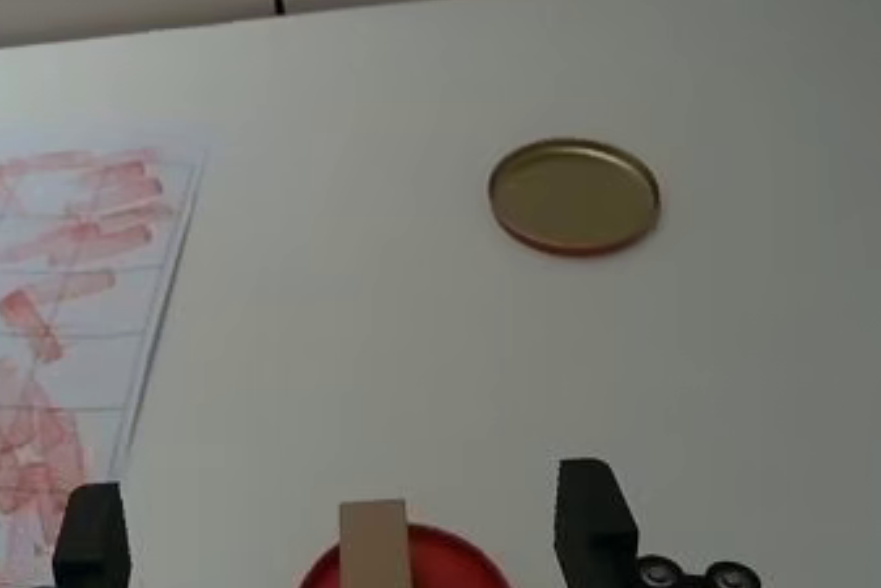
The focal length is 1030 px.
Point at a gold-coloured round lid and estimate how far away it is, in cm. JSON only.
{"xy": [573, 194], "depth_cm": 40.1}
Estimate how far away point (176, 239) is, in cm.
40.4
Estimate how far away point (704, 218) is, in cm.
39.0
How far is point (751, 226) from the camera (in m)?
0.386
